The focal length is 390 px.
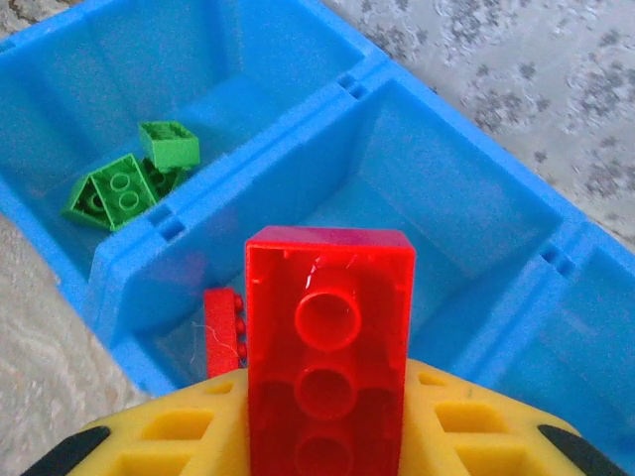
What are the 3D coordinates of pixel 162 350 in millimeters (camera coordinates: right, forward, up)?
(-103, 255, -74)

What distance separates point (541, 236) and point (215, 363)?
0.208 metres

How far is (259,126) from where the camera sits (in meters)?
0.346

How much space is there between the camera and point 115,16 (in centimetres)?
24.6

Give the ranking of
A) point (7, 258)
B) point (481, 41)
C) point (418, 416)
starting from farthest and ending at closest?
point (481, 41), point (7, 258), point (418, 416)

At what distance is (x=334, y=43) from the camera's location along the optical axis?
0.837 ft

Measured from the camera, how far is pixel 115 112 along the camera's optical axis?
295 mm

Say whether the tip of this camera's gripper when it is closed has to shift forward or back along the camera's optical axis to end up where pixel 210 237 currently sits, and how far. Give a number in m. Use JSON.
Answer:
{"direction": "forward", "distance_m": 0.119}

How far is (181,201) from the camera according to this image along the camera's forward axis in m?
0.192

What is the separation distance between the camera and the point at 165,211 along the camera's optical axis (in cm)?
19.0

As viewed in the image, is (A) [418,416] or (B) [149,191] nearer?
(A) [418,416]

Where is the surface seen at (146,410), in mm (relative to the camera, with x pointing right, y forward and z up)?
(-31, 70, -31)

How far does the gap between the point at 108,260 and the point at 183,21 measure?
0.201 metres

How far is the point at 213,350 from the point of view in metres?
0.240

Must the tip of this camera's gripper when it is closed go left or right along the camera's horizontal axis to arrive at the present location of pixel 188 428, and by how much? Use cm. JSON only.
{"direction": "left", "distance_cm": 2.6}

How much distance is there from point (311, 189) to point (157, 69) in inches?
6.05

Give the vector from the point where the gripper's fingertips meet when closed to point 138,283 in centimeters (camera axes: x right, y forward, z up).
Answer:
(-8.9, 9.4, 1.4)

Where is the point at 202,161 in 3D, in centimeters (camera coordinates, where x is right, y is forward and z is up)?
(-9.8, 32.7, 6.5)

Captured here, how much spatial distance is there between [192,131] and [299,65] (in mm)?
111

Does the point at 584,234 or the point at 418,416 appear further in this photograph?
the point at 584,234

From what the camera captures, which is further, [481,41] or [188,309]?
[481,41]

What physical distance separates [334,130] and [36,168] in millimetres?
220

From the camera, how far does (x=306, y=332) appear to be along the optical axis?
0.226 ft

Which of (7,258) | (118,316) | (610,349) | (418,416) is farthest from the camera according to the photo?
(7,258)

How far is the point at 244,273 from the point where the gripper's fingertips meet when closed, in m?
0.207

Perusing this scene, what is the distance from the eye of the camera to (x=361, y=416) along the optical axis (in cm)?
7.4

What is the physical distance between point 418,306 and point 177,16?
0.280 meters
